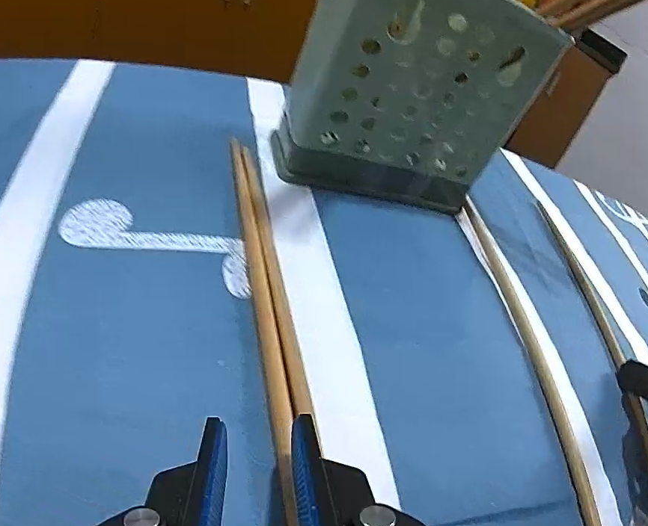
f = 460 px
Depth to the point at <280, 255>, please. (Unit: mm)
About 212 mm
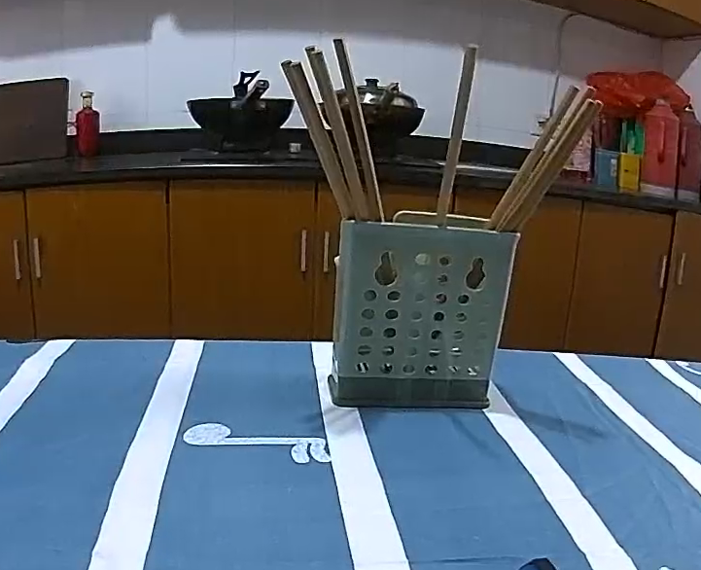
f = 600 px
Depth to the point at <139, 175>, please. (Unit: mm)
About 1440 mm
